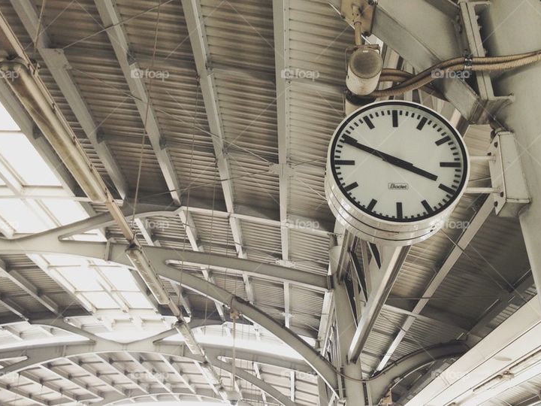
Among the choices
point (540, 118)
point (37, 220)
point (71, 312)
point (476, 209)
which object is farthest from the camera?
point (71, 312)

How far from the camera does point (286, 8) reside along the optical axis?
9019 millimetres

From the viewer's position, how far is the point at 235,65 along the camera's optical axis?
35.6 ft

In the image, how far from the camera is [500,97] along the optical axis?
394 cm

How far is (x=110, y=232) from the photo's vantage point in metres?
19.1

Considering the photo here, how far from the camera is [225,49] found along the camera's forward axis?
10560mm

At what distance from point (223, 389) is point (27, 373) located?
18.3m

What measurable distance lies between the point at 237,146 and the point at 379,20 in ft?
26.8

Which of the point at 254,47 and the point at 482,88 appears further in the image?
the point at 254,47

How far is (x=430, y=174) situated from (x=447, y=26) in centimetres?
136

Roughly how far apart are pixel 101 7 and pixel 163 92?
2597 millimetres

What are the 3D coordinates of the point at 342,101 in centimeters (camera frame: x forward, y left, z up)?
(1062, -142, 200)

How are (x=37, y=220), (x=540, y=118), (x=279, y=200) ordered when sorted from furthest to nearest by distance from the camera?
(x=37, y=220)
(x=279, y=200)
(x=540, y=118)

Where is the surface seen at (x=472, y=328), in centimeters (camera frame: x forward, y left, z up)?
(1380, -526, -325)

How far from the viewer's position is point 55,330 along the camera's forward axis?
2766 centimetres

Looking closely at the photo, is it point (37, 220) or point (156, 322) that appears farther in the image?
point (156, 322)

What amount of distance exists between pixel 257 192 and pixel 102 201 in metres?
7.32

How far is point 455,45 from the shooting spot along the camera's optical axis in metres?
4.35

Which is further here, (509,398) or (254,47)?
(509,398)

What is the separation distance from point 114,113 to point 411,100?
29.3ft

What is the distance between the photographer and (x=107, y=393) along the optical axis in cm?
3724

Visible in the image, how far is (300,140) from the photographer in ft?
39.6

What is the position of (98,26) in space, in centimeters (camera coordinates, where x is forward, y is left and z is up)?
(1077, 341, 350)
